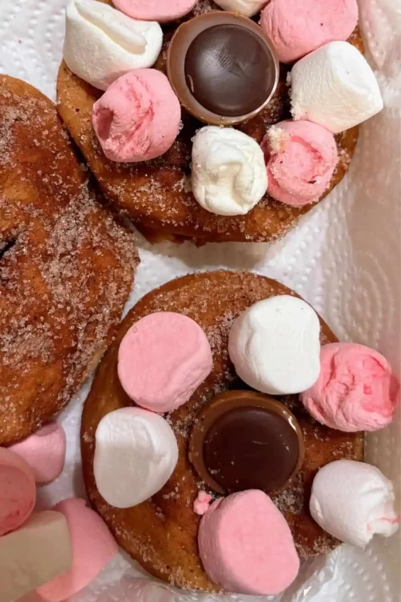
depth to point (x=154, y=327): 23.3 centimeters
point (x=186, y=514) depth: 23.7 centimeters
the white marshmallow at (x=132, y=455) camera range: 22.4 centimeters
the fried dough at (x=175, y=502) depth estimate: 23.7 centimeters
